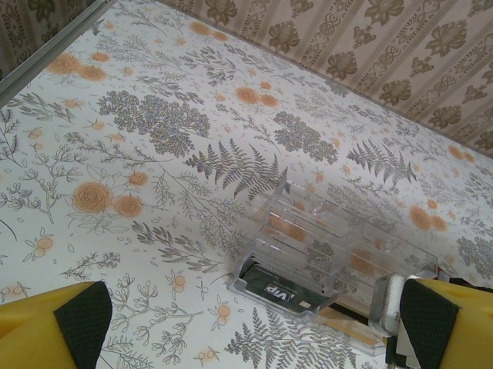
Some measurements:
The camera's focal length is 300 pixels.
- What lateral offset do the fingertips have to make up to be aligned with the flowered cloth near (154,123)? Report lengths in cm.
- 13.6 centimeters to the left to line up with the flowered cloth near (154,123).
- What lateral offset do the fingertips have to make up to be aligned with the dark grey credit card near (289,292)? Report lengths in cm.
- 4.0 centimeters to the right to line up with the dark grey credit card near (289,292).
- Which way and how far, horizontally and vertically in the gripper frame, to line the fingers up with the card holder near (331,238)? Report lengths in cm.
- In gripper coordinates, pointing the fingers straight at the card holder near (331,238) calls for a shift of 11.4 centimeters to the right and 18.2 centimeters down.
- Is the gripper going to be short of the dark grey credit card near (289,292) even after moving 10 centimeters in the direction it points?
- Yes
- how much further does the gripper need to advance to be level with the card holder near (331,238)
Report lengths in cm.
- The card holder near (331,238) is 28.0 centimeters ahead.
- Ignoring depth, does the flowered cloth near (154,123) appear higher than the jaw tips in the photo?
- Yes.
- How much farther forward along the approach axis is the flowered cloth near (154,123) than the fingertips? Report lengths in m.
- 0.346 meters along the approach axis.
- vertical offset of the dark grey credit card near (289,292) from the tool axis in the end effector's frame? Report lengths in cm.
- The TCP, moving up or down in the gripper frame to center on the dark grey credit card near (289,292), needs to go 17.2 centimeters down.
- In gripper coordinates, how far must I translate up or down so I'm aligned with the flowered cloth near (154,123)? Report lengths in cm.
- The TCP, moving up or down in the gripper's own frame to center on the flowered cloth near (154,123), needs to go 3.4 centimeters down.
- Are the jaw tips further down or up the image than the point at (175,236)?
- In the image, the jaw tips appear further down.
